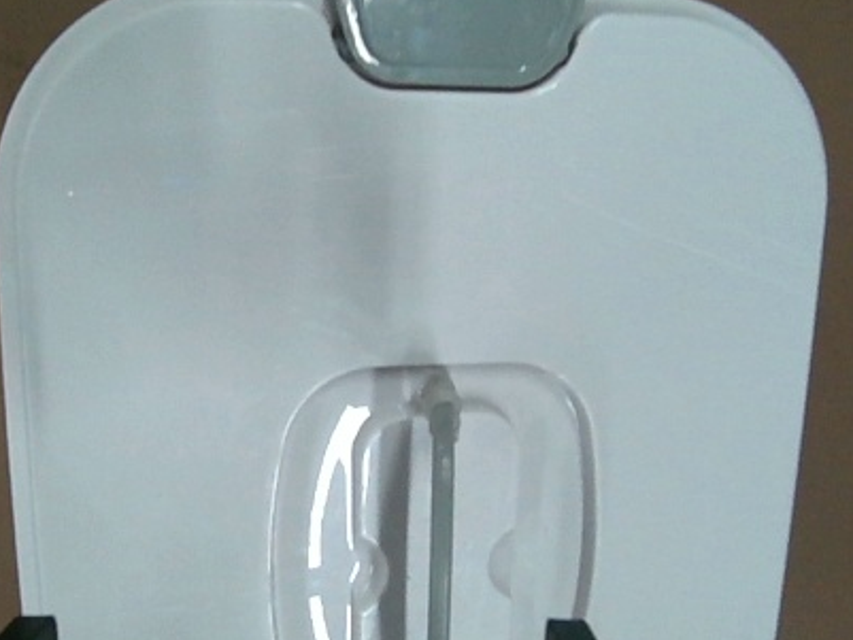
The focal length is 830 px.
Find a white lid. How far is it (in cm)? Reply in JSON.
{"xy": [254, 237], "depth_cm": 21.7}
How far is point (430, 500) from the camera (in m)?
0.24
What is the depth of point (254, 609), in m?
0.24
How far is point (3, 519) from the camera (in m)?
0.37
